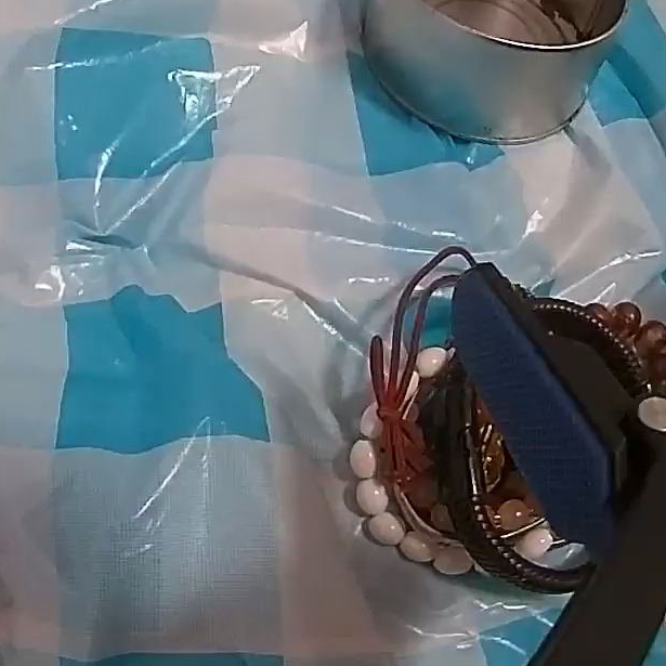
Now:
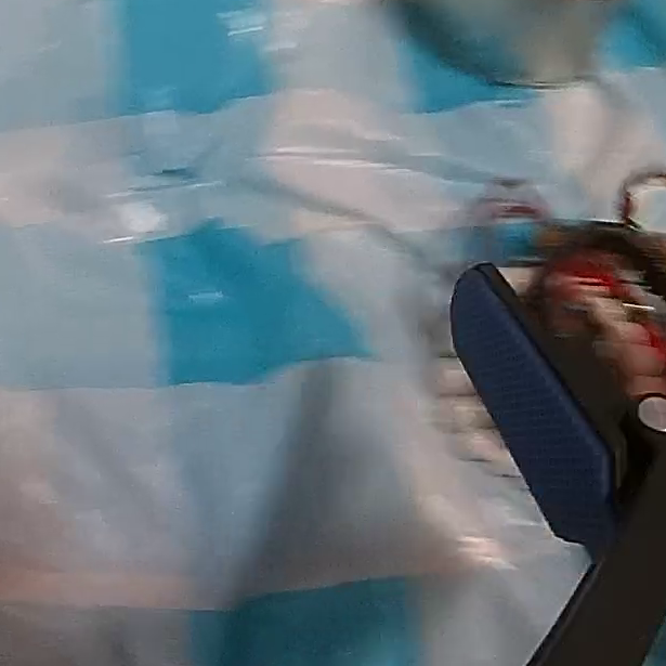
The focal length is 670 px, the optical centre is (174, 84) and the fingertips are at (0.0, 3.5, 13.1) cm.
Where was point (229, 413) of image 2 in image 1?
[111, 480]
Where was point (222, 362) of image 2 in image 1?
[116, 429]
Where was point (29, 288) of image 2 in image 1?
out of view
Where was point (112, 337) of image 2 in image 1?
[16, 397]
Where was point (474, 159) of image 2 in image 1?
[422, 225]
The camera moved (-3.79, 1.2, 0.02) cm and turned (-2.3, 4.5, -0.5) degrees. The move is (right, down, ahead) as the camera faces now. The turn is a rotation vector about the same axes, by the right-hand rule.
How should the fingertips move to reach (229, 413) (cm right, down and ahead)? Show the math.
Match in image 1: (111, 480)
Lens distortion: too large to triangulate
Depth by eye ≈ 13.8 cm
Right of the camera ≈ 1.2 cm
Down from the camera ≈ 7.4 cm
Offset = (right, down, depth) - fingertips = (1.2, 7.4, 13.8) - (0.0, 3.5, 13.1) = (1.2, 3.9, 0.7) cm
Would closing now pinch that exact spot? no
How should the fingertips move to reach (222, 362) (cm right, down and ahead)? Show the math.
Match in image 1: (116, 429)
Lens distortion: significant, but it mostly cancels in the depth
With the camera's turn undone = (116, 429) rotated by (2.3, -4.5, 0.5) degrees = (61, 398)
Disparity in x = 61 - 222 = -161 px
Pixels from centre = 61 - 174 = -113 px
Depth = (focal length · move right - pixels from centre · move ahead) / disparity = (670 · (-3.79) - (-113) · 0.02) / (-161) = (-2539.3 - (-2.26)) / (-161) = -2537.04 / (-161) = 15.8 cm
Right of the camera ≈ 1.2 cm
Down from the camera ≈ 7.0 cm
Offset = (right, down, depth) - fingertips = (1.2, 7.0, 15.8) - (0.0, 3.5, 13.1) = (1.2, 3.5, 2.7) cm
Would closing now pinch that exact spot? no
